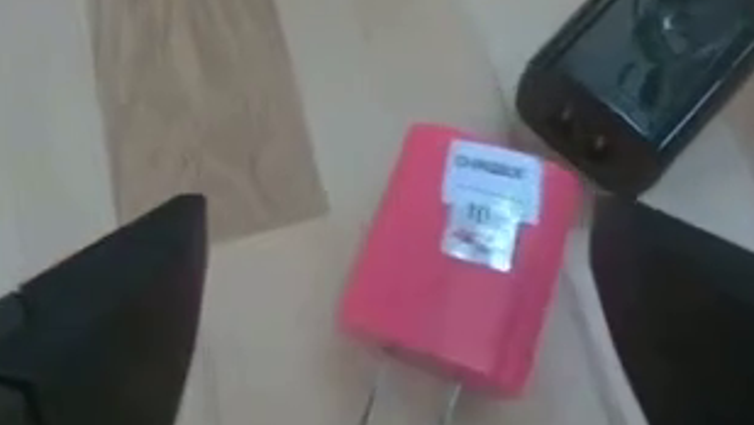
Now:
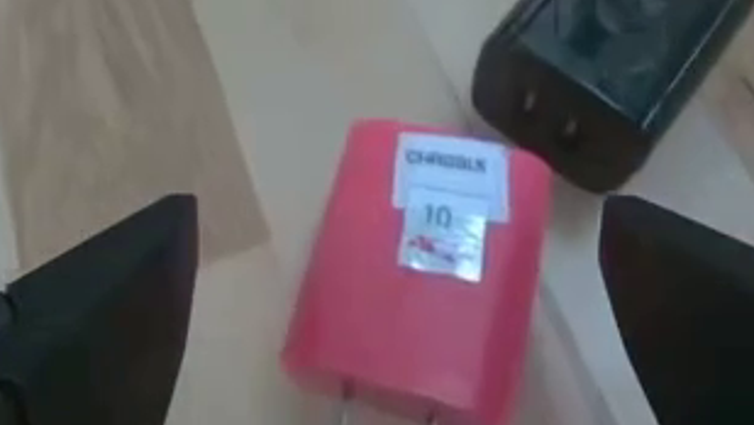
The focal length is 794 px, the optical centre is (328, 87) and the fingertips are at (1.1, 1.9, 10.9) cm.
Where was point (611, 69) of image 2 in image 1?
[637, 95]
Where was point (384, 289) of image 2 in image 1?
[426, 271]
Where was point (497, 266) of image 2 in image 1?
[524, 260]
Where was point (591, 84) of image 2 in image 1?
[619, 107]
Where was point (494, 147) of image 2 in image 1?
[530, 158]
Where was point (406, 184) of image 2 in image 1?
[453, 184]
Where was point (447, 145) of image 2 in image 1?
[491, 153]
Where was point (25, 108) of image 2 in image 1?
[125, 82]
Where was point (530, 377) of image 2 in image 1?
[545, 354]
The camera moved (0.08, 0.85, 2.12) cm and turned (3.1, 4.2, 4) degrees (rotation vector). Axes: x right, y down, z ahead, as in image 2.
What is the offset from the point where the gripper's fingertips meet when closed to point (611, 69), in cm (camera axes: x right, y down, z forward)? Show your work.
Same point in image 1: (637, 95)
Lens distortion: small
Without the rotation = (637, 95) rotated by (-3.1, -4.2, -4) degrees = (573, 118)
Parallax in y = 118 - 69 = 49 px
Pixels from centre = 118 - 87 = 31 px
Depth = (focal length · move down - pixels from centre · move ahead) / parallax = (794 · 0.85 - 31 · 2.12) / 49 = (674.9 - 65.72) / 49 = 609.18 / 49 = 12.4 cm
Right of the camera = (x - centre x) · depth / focal length = (611 - 328) · 12.4 / 794 = 4.4 cm
Down from the camera = (y - centre y) · depth / focal length = (69 - 87) · 12.4 / 794 = -0.3 cm
From the fingertips = (right, down, depth) - fingertips = (4.4, -0.3, 12.4) - (1.1, 1.9, 10.9) = (3.3, -2.2, 1.5) cm
Would closing now pinch that exact spot? no
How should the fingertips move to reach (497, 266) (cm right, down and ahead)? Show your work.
Same point in image 1: (524, 260)
Lens distortion: small
Without the rotation = (524, 260) rotated by (-3.1, -4.2, -4) degrees = (478, 290)
Parallax in y = 290 - 266 = 24 px
Pixels from centre = 290 - 87 = 203 px
Depth = (focal length · move down - pixels from centre · move ahead) / parallax = (794 · 0.85 - 203 · 2.12) / 24 = (674.9 - 430.36) / 24 = 244.54 / 24 = 10.2 cm
Right of the camera = (x - centre x) · depth / focal length = (497 - 328) · 10.2 / 794 = 2.2 cm
Down from the camera = (y - centre y) · depth / focal length = (266 - 87) · 10.2 / 794 = 2.3 cm
From the fingertips = (right, down, depth) - fingertips = (2.2, 2.3, 10.2) - (1.1, 1.9, 10.9) = (1.1, 0.4, -0.7) cm
Would closing now pinch that exact spot? yes
